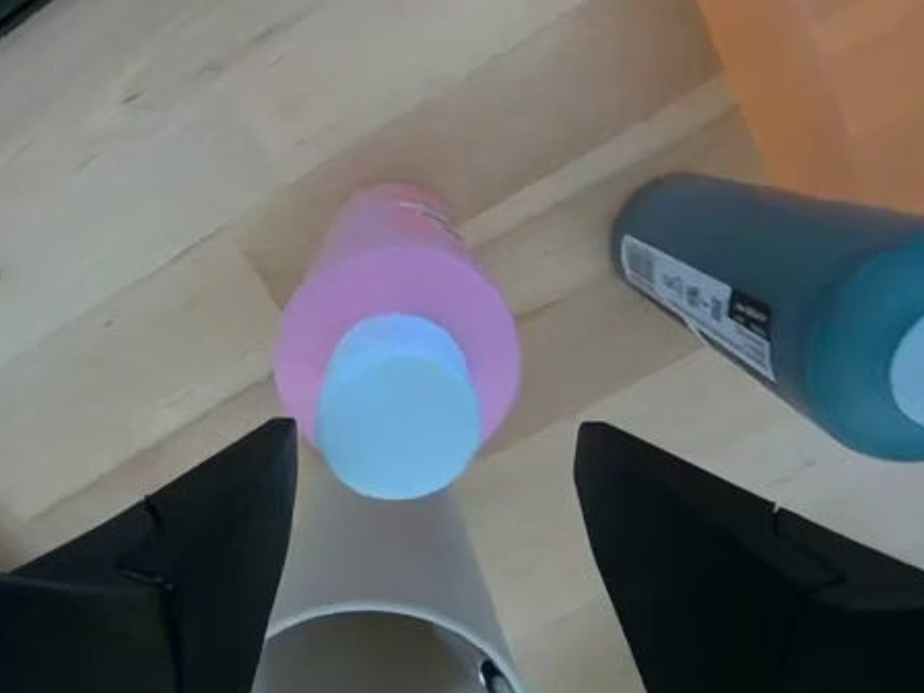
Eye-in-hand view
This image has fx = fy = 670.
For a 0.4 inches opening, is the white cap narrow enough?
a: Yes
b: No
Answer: b
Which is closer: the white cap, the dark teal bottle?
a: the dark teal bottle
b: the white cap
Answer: b
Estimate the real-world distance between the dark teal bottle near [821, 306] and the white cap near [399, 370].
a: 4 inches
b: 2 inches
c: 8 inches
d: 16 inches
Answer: a
